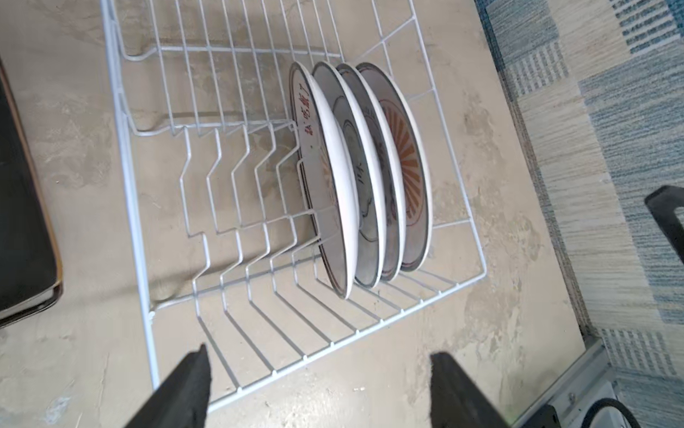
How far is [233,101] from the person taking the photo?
39.6 centimetres

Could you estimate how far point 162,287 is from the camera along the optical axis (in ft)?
1.102

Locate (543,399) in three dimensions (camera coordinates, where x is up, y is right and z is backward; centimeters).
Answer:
(-25.9, 30.5, -62.0)

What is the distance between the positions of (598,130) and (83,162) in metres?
0.774

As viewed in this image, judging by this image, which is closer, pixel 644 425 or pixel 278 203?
pixel 278 203

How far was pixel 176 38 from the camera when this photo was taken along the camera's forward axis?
367 millimetres

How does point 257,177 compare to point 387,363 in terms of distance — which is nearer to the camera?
point 257,177

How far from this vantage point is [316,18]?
1.575ft

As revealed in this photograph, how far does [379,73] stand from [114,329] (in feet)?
0.993

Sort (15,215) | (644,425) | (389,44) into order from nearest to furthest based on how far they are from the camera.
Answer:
(15,215) < (389,44) < (644,425)

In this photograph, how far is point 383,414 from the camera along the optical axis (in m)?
0.451

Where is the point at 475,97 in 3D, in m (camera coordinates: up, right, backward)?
(0.200, 0.237, -0.656)

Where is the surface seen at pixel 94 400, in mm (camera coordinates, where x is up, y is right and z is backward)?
(-138, -200, -301)

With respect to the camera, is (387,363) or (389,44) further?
(389,44)

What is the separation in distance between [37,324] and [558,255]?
0.820 metres

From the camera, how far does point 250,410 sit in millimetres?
367

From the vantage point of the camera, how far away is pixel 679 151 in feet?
1.920

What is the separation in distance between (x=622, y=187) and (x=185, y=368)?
771 millimetres

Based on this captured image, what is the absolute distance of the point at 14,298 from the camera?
0.820 feet

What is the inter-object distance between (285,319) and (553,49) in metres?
0.667

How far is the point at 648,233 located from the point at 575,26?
0.351 meters

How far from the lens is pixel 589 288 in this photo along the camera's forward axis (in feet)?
2.437

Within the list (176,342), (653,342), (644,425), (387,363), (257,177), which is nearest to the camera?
(176,342)
